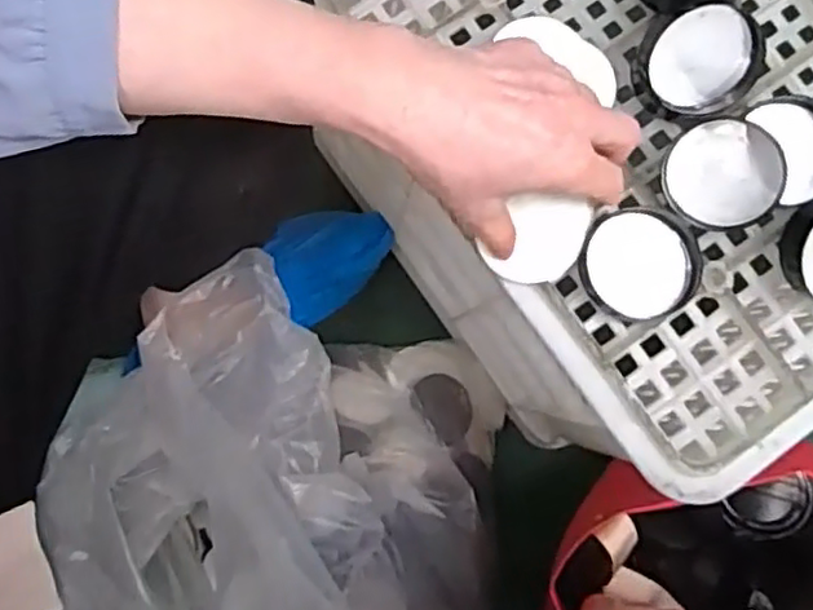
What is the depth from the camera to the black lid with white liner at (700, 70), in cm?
47.4
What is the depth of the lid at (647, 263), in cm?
46.9
